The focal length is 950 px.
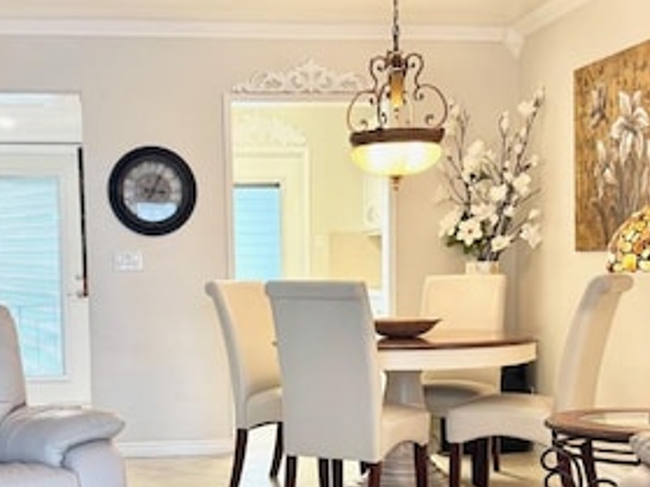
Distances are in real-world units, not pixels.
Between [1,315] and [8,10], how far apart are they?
8.15ft

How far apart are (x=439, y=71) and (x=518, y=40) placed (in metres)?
0.51

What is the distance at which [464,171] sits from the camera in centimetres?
595

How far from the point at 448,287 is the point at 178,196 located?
168cm

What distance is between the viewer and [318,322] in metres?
3.67

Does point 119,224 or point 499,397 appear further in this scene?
point 119,224

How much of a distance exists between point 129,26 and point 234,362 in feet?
7.22

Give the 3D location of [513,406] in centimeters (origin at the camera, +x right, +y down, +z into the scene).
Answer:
(83, 72, 418)

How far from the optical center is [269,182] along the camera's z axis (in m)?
8.16

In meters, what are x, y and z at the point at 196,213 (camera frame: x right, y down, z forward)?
(-0.77, -0.17, 5.72)

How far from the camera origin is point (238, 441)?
4634 millimetres

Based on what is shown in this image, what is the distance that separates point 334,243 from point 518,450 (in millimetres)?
3000

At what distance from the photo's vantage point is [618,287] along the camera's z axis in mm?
3930

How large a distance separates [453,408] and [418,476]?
1.24 ft

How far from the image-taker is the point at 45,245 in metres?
7.76

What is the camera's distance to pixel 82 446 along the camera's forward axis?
3001mm

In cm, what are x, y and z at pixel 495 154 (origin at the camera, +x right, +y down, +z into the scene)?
(103, -52, 599)

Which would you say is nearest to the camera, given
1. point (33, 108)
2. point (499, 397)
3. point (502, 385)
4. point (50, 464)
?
point (50, 464)

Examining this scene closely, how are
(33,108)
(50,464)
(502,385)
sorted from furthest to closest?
(33,108) → (502,385) → (50,464)

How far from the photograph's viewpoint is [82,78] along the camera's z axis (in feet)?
18.5

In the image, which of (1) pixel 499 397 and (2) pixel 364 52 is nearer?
(1) pixel 499 397

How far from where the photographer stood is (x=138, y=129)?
568 centimetres

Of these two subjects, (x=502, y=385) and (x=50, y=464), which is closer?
(x=50, y=464)
